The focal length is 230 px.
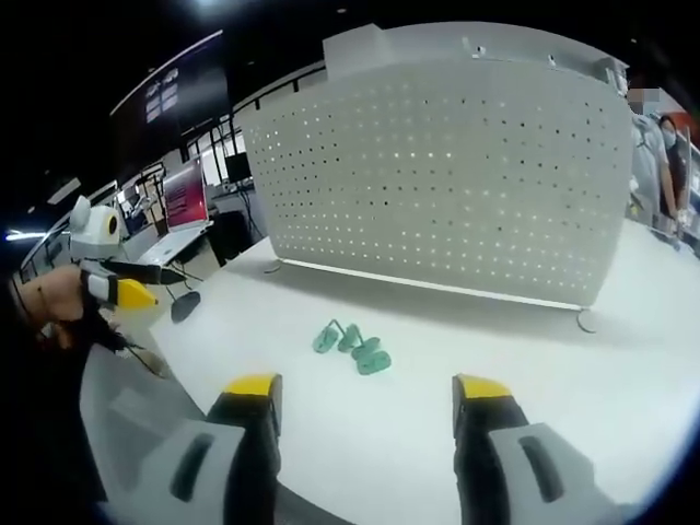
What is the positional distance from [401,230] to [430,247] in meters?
0.05

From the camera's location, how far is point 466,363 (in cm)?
26.3

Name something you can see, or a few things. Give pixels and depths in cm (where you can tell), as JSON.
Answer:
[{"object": "mounting plate", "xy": [448, 164], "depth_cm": 27.9}, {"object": "person", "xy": [665, 164]}, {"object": "table", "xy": [547, 372], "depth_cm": 21.2}]

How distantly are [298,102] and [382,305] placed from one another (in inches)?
15.26

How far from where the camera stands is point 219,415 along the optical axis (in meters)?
0.06

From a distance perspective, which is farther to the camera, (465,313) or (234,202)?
(234,202)

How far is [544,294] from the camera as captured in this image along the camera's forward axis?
0.987ft

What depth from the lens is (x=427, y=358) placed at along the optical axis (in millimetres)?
283

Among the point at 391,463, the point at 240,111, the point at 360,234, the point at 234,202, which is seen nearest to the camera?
the point at 391,463

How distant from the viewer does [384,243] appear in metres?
0.40

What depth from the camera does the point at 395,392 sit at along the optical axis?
249mm

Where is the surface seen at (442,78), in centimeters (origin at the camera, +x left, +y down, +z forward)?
(-10.2, -24.8, 21.1)

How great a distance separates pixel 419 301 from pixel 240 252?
2577 mm

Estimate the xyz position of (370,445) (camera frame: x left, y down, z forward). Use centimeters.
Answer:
(-0.7, 18.8, 19.4)

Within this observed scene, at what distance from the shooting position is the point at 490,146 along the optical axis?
0.778ft

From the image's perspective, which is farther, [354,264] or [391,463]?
[354,264]

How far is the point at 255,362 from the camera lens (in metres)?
0.31

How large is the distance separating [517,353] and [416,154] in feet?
1.03
